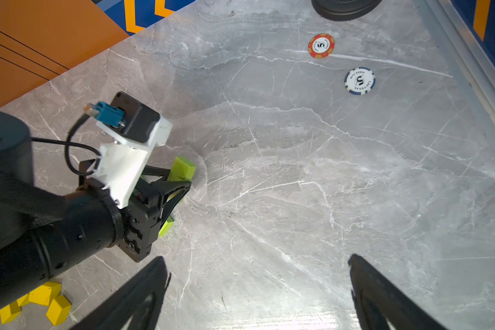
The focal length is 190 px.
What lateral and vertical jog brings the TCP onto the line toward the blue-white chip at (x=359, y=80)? right by 14.5 centimeters / up by 6.5 centimeters
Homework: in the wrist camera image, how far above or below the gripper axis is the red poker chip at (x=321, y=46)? up by 11.0 centimeters
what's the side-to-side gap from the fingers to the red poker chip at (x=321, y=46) right by 9.9 centimeters
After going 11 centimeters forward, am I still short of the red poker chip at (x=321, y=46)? yes
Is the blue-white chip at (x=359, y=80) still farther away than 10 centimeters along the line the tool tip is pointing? yes
